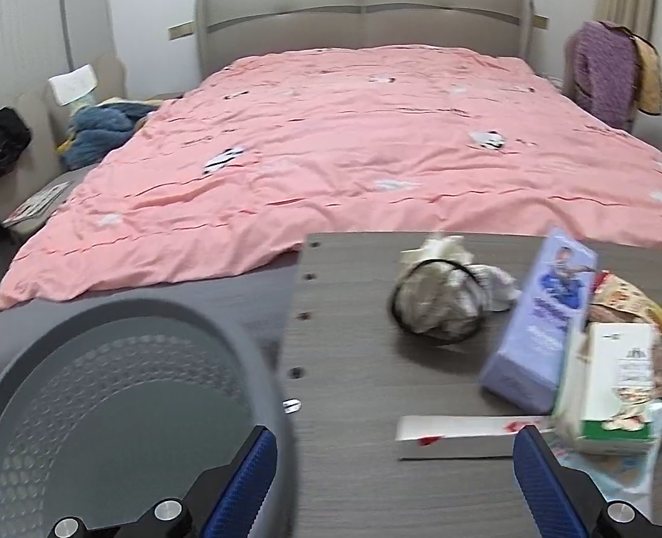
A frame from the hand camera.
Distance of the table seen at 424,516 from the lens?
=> approximately 15.2 centimeters
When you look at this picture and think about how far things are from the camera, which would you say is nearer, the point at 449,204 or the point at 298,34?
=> the point at 449,204
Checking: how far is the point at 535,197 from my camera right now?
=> approximately 52.5 centimeters
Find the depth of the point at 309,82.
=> approximately 134.6 centimeters
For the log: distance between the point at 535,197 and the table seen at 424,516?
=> approximately 51.4 centimeters
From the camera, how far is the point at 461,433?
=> approximately 17.2 centimeters
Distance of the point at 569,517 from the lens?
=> approximately 5.6 centimeters
